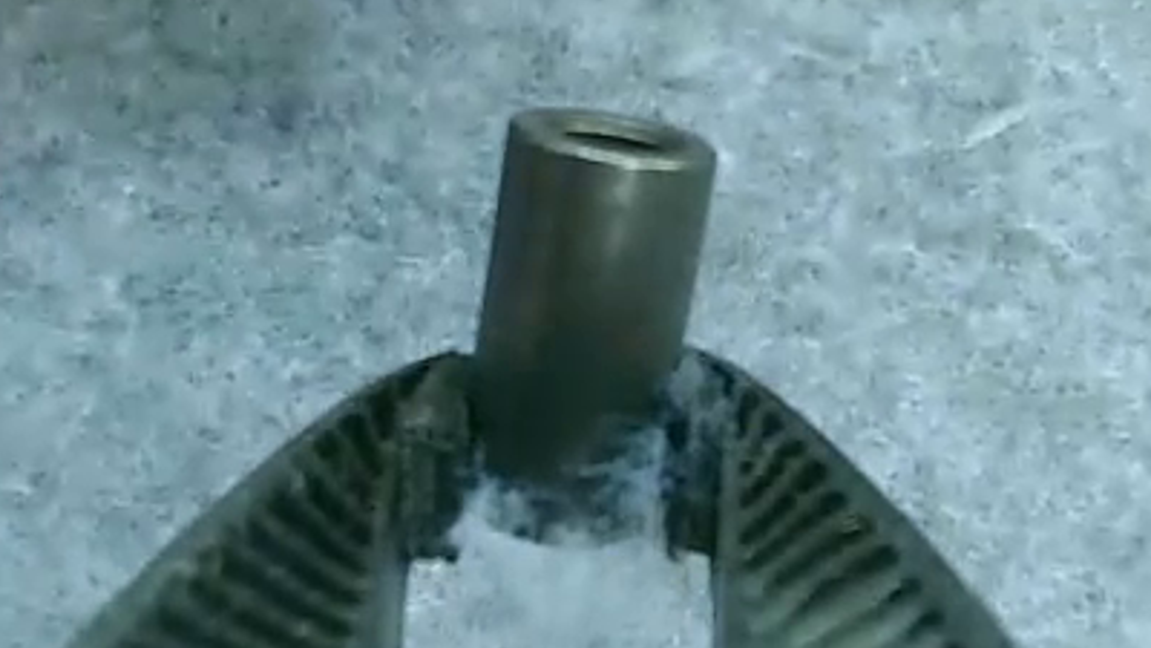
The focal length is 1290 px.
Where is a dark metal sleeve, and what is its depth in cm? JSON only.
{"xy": [605, 197], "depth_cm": 10.1}
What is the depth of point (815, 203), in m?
0.184
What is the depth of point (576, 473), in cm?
10.8
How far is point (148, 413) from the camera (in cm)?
17.7
